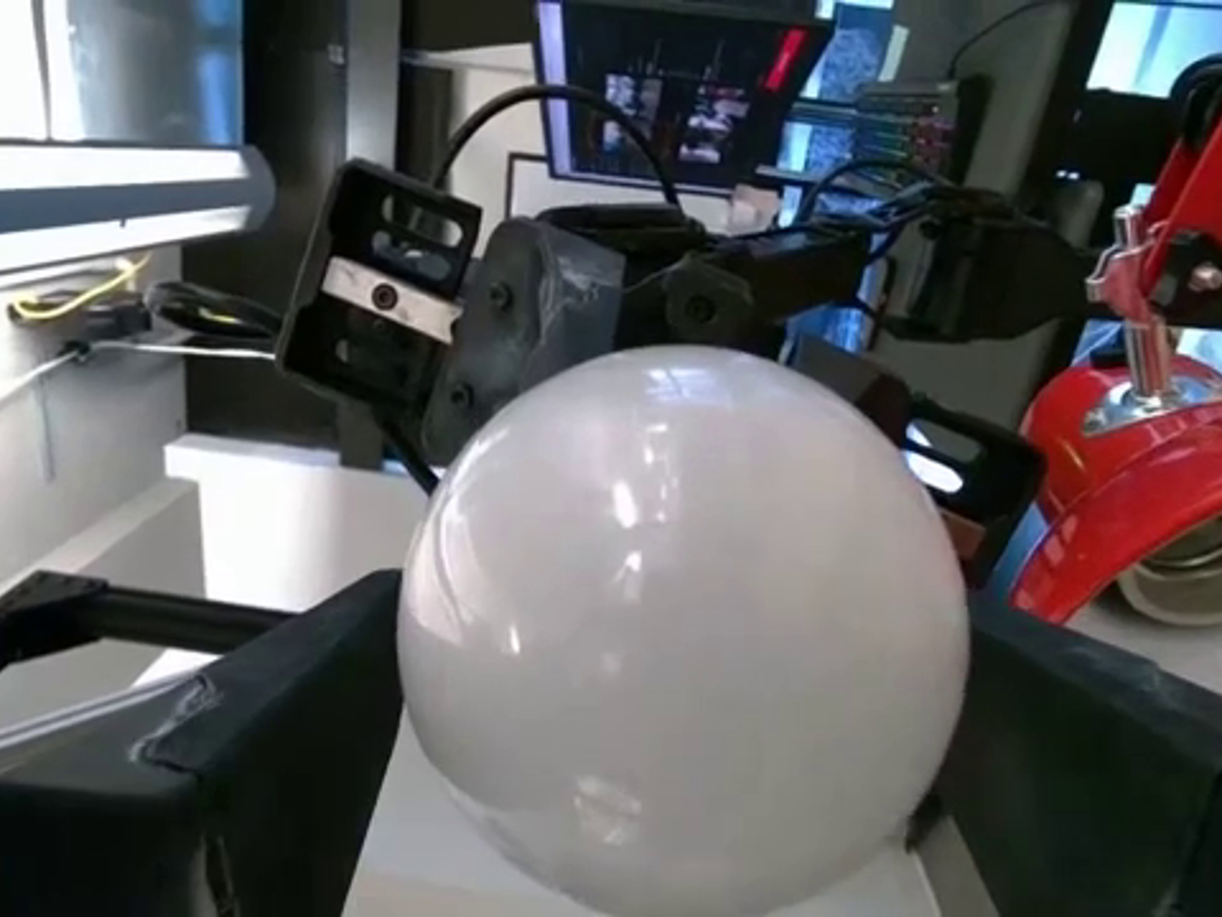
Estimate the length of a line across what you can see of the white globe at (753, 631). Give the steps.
Actual size: about 5.8 cm
Endpoints: (400, 631), (966, 631)
Apparent size = 966 - 400 = 566 px
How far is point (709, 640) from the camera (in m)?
0.077
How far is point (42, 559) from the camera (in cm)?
278.7
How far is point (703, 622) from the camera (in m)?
0.077
